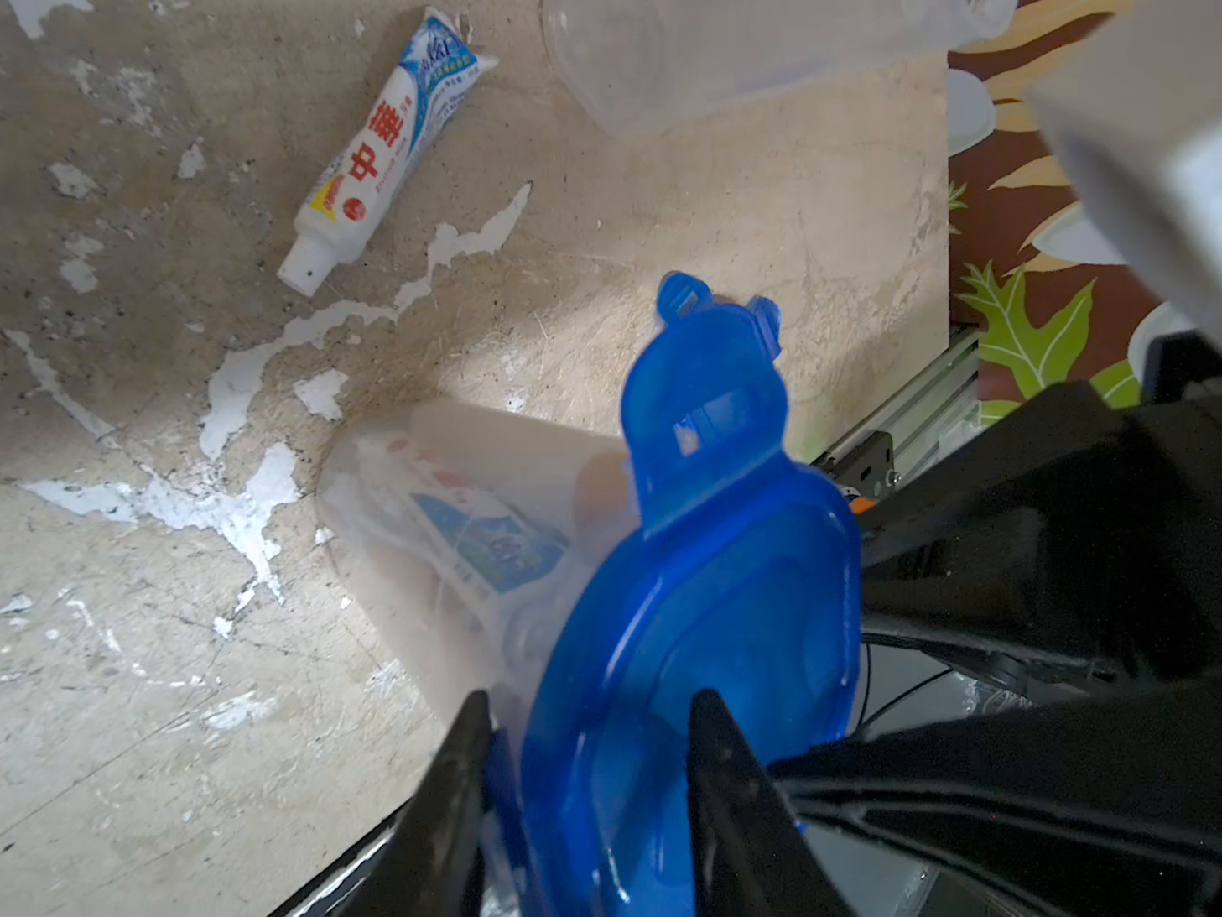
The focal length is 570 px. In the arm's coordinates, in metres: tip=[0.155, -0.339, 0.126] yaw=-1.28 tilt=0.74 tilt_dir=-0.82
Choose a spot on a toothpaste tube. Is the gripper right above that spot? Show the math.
Toothpaste tube: pixel (440, 69)
Where the gripper would land: (591, 727)
Gap right in the picture ≈ 0.032 m (measured parallel to the ground, though from here the point appears left of the landing spot)
Gap up in the picture ≈ 0.136 m
Picture right, in the arm's axes = (cos(yaw), sin(yaw)) = (cos(-1.28), sin(-1.28)) = (0.287, -0.958)
Picture up, in the arm's axes = (-sin(yaw), cos(yaw)) = (0.958, 0.287)
Move = gap right × picture right + gap up × picture up = 0.032 × (0.287, -0.958) + 0.136 × (0.958, 0.287) = (0.139, 0.008) m
Target = tip + move = (0.155, -0.339) + (0.139, 0.008) = (0.294, -0.331) m
Length of the move = √(0.139² + 0.008²) = 0.139 m
Lined up (within 0.02 m)? 0.139 ≥ 0.02, so no
